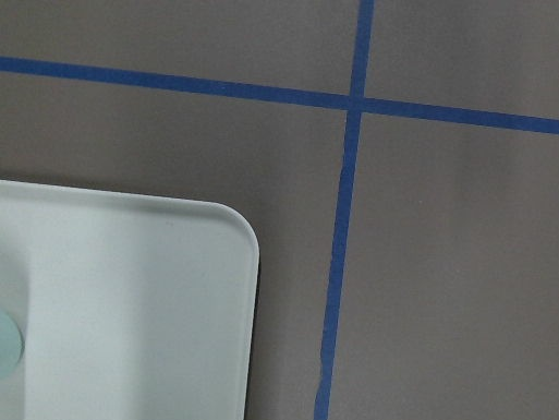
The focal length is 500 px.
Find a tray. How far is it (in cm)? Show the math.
Pixel: (129, 289)
Endpoints: (24, 344), (247, 366)
Size in pixels = sqrt((247 - 24)^2 + (366 - 344)^2) = 224 px
Actual size: about 16.3 cm
Distance from the camera = focal length * actual size / size in pixels = 500 * 16.3 / 224 = 36.4 cm
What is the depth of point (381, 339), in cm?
36.3
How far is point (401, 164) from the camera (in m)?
0.357
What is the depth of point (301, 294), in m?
0.361
